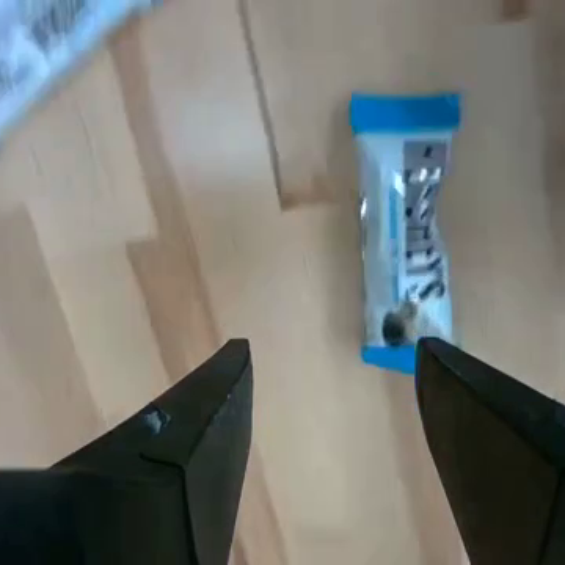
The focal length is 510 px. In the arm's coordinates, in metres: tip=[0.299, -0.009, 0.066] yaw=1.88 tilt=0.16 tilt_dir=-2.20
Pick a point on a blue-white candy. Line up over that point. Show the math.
Blue-white candy: at (407, 236)
Where the gripper would land: (350, 287)
Error right in the image ≈ 0.017 m
Error up in the image ≈ 0.021 m
Image right, in the arm's axes = (cos(yaw), sin(yaw)) = (cos(1.88), sin(1.88)) = (-0.304, 0.953)
Image up, in the arm's axes = (-sin(yaw), cos(yaw)) = (-0.953, -0.304)
Move = error right × image right + error up × image up = 0.017 × (-0.304, 0.953) + 0.021 × (-0.953, -0.304) = (-0.025, 0.010) m
Goal = tip + move = (0.299, -0.009) + (-0.025, 0.010) = (0.274, 0.001) m
Length of the move = √((-0.025)² + 0.010²) = 0.027 m
Lined up before the move (within 0.02 m)? 0.027 ≥ 0.02, so no
